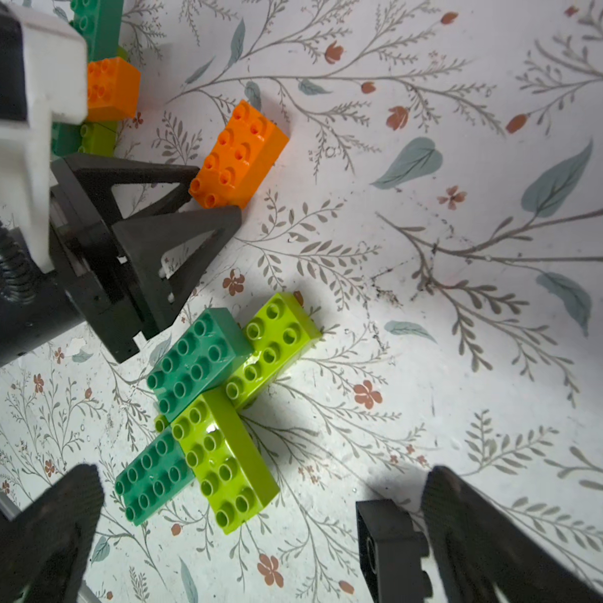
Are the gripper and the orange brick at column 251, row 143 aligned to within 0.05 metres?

no

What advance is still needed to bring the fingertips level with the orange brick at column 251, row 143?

0.156 metres

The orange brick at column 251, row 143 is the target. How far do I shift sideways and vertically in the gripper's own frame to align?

left by 0.008 metres, up by 0.074 metres

